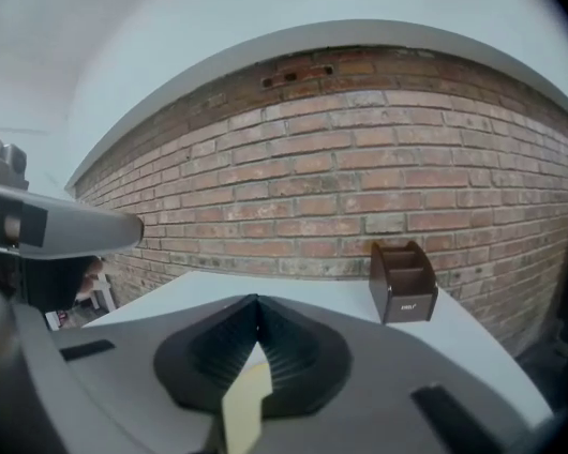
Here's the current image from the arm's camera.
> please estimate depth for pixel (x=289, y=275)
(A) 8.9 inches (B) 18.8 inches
B
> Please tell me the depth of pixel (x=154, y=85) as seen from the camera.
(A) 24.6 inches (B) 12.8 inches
B
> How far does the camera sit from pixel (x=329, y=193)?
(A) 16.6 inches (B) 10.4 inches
A
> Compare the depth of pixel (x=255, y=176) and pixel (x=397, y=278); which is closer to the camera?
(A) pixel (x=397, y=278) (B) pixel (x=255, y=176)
A
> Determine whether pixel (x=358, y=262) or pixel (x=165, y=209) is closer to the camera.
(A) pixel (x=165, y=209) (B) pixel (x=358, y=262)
B
